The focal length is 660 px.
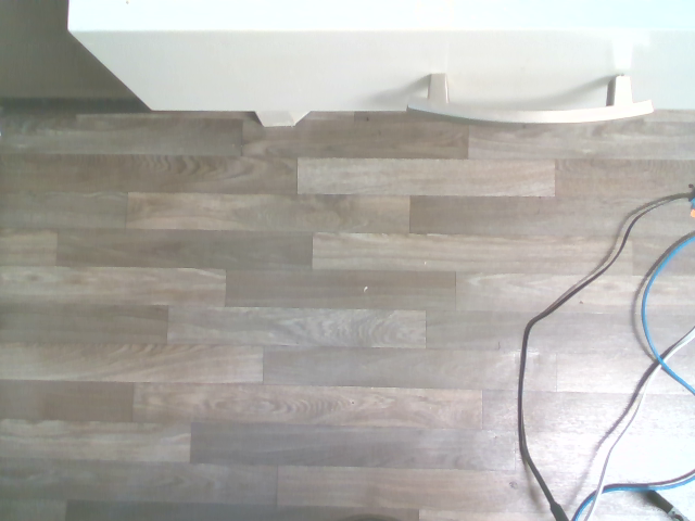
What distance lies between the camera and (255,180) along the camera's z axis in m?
1.133

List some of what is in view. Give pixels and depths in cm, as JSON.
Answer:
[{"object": "wood-patterned floor", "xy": [327, 294], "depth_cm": 111.4}]

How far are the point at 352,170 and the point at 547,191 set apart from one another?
33.0 cm

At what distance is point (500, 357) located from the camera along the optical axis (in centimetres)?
109.4

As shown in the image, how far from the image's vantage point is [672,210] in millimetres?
1097

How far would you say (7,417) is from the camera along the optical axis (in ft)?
3.672

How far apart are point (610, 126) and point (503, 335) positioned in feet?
1.295

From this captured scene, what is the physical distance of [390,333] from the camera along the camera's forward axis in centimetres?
110.6

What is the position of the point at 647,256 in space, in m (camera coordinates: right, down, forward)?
(0.492, 0.002, 1.094)

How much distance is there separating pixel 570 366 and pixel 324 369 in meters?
0.406

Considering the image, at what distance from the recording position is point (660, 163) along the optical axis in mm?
1103

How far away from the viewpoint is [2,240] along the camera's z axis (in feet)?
3.743

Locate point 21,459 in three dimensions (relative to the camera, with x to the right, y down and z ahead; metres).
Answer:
(-0.549, 0.343, 1.113)

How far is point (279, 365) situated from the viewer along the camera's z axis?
3.642 ft

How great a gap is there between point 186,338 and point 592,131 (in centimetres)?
76.7
